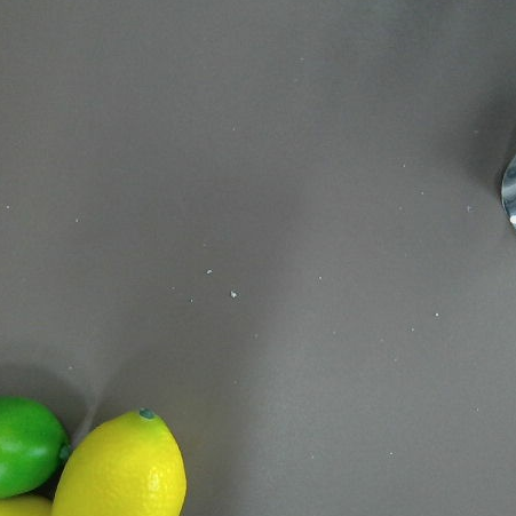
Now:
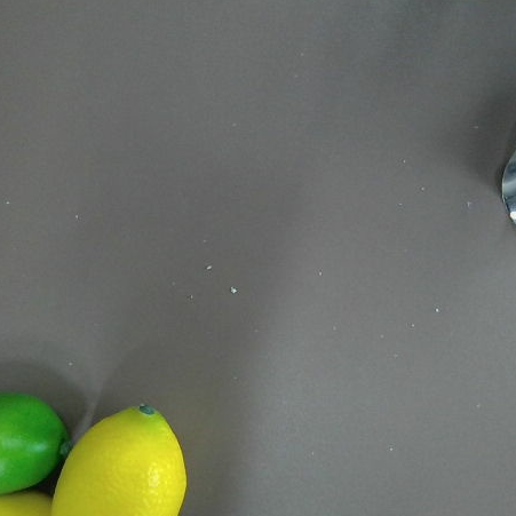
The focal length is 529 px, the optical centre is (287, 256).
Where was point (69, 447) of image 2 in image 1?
[69, 451]
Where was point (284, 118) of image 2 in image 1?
[284, 122]
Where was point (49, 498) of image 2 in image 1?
[49, 502]
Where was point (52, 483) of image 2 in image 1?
[51, 487]
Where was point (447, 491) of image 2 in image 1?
[447, 495]
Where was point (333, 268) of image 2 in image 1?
[333, 272]
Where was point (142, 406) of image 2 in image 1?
[142, 411]
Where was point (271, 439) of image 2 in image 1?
[271, 443]
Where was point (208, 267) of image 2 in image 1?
[208, 271]
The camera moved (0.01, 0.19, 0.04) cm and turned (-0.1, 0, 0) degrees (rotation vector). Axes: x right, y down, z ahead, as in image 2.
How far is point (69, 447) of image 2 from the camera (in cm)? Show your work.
In image 1: (69, 451)
Lens distortion: small
Corrected for the turn = (69, 451) rotated by (0.1, 0, 0) degrees = (69, 450)
Shift in y = 450 - 447 = 3 px, too small to triangulate
Estimated depth ≈ 29.6 cm
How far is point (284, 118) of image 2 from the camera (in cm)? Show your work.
In image 1: (284, 122)
Lens distortion: small
Corrected for the turn = (284, 122) rotated by (0.1, 0, 0) degrees = (284, 121)
Shift in y = 121 - 118 = 3 px, too small to triangulate
Estimated depth ≈ 29.9 cm
